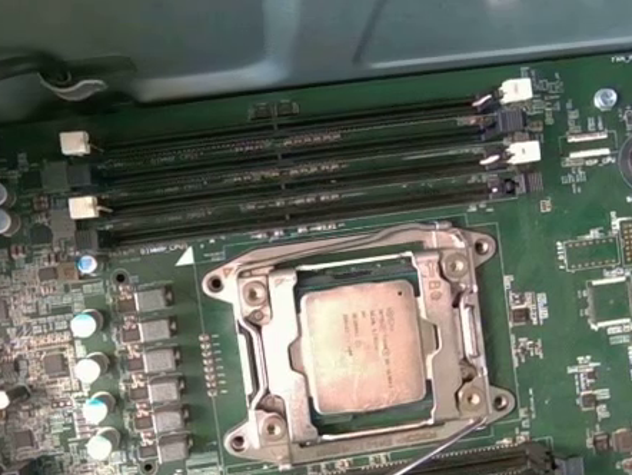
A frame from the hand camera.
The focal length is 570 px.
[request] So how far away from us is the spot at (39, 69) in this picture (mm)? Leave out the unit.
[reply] 155
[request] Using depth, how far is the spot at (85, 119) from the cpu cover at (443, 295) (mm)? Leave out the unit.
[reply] 136
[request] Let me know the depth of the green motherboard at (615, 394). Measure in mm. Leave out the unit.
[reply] 204
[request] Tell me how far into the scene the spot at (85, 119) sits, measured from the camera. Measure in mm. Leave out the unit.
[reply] 193
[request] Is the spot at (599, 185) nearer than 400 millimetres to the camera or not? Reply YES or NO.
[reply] YES
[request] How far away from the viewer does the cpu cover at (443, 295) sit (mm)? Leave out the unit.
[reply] 192
